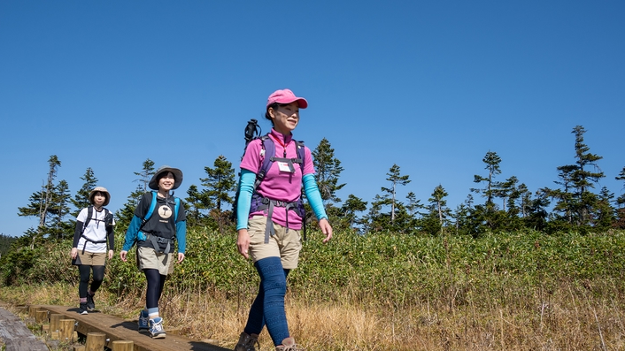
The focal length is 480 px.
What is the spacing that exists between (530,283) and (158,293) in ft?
25.4

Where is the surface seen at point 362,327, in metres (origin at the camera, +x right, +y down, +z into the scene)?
(0.55, 1.69, 5.23)

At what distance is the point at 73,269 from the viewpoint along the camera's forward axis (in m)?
16.5

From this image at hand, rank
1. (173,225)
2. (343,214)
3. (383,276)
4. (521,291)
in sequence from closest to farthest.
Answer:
(173,225) < (521,291) < (383,276) < (343,214)

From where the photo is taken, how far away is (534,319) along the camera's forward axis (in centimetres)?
536

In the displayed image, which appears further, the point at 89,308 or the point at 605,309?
the point at 89,308

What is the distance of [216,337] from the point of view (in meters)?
5.69

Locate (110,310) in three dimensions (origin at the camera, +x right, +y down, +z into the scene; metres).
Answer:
(-3.76, 2.52, 8.77)

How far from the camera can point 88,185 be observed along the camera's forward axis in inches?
2188

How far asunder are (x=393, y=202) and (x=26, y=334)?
58.5 m

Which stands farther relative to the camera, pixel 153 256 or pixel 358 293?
pixel 358 293

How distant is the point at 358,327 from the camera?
5.11 metres

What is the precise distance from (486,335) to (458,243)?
17727 millimetres

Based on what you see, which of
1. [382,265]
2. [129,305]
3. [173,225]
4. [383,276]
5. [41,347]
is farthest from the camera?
[382,265]

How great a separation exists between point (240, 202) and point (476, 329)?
3.05 meters

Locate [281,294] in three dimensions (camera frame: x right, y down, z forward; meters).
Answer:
(-0.22, 0.85, 3.34)

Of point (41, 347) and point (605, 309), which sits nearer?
point (41, 347)

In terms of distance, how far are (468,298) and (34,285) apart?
19.2m

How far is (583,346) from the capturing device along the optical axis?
14.1ft

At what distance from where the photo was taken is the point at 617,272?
52.2 ft

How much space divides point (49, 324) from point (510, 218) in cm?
5896

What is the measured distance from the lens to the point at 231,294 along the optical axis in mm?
11431

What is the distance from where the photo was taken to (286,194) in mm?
3555
